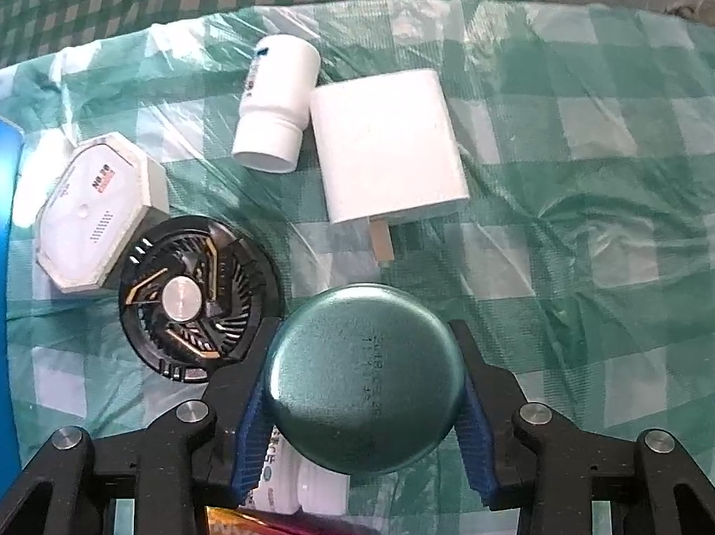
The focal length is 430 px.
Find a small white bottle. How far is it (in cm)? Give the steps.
Position in the image: (281, 78)
Opposite edges: (241, 96), (309, 109)
Apparent size = sqrt((309 - 241)^2 + (109 - 96)^2) = 69 px
Actual size: about 2.6 cm
Distance = focal length * actual size / apparent size = 430 * 2.6 / 69 = 16.2 cm
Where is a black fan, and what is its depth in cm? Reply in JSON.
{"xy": [199, 287], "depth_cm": 13.5}
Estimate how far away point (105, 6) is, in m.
0.596
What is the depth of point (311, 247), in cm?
16.4
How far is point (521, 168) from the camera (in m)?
0.165
